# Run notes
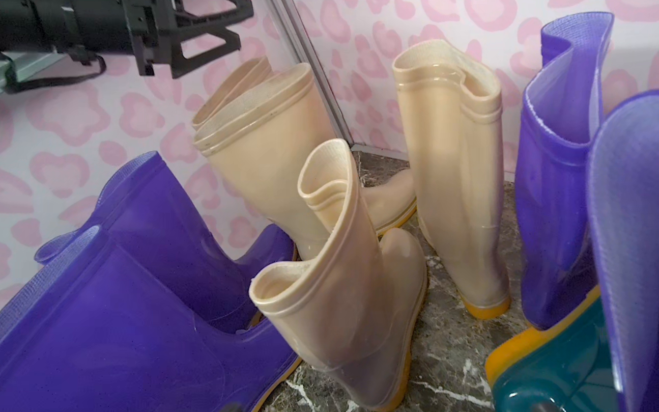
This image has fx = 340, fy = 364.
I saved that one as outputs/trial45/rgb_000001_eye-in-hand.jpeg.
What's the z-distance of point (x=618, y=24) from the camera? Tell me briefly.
33.5 cm.
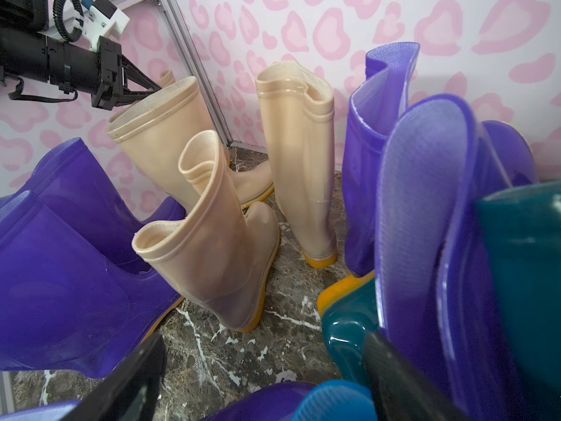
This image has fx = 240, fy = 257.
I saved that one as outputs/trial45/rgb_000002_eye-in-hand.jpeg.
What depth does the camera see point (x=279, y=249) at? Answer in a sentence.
The camera is 45.9 cm from point (x=279, y=249).
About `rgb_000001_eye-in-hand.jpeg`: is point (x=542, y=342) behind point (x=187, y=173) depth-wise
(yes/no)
No
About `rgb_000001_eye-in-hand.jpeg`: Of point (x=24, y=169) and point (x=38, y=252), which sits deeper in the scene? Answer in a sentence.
Point (x=24, y=169) is the more distant one.
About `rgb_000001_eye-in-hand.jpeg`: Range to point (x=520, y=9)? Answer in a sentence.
That's 40.0 cm.
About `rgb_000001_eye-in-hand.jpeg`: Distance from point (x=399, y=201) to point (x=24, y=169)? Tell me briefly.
Looks like 52.7 cm.
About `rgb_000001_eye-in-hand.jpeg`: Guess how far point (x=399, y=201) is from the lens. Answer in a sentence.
It's roughly 54.8 cm from the lens.
